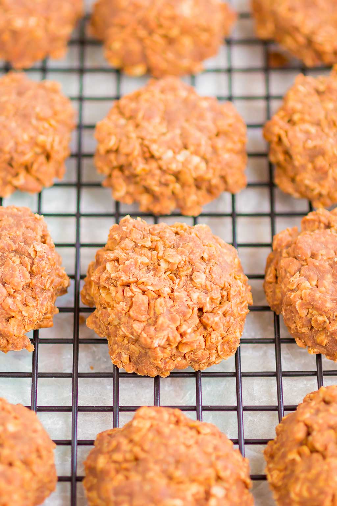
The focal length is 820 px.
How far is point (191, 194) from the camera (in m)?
0.329
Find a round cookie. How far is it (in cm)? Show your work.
Location: (166, 296)
Edges: (89, 269), (243, 323)
Size in the image = √((243 − 89)² + (323 − 269)²) = 163 px
True size ≈ 6.0 cm
Depth = focal length × true size / size in the image = 820 × 6.0 / 163 = 30.2 cm
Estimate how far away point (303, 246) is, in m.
0.309
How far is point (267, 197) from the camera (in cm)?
35.1
